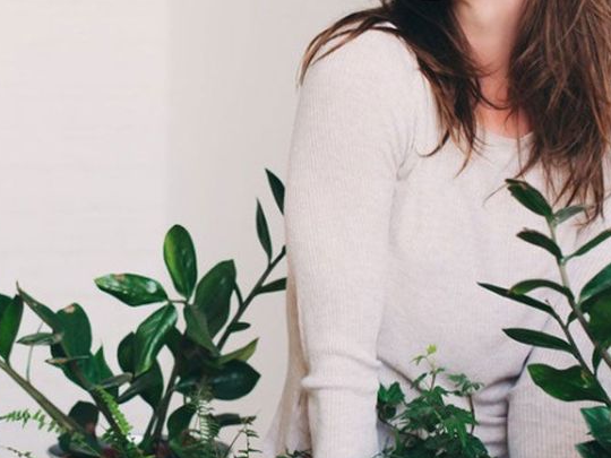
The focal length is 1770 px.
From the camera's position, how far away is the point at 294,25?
3.25 metres

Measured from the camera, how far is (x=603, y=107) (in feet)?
5.53

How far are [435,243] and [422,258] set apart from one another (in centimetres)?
2

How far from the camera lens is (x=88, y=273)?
140 inches

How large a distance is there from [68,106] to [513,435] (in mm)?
2081

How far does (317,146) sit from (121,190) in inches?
80.7

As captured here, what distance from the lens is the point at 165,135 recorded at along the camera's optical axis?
3.63 metres

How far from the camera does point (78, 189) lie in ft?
11.6

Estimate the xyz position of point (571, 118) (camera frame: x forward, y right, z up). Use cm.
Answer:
(166, 25, 10)

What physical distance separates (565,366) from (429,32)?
1.10ft

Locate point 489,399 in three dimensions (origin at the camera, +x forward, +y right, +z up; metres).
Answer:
(1.66, 0.17, -0.16)

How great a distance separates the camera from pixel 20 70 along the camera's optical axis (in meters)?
3.49

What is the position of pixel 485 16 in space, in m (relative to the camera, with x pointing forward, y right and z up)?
(1.72, 0.17, 0.21)

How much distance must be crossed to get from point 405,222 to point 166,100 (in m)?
2.07

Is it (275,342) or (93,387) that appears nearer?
(93,387)

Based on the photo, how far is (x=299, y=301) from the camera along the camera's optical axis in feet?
5.17

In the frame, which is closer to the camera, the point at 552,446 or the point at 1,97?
the point at 552,446

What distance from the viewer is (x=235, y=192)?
3391 millimetres

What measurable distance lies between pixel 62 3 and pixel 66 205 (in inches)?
15.9

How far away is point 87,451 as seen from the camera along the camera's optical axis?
1.61 m
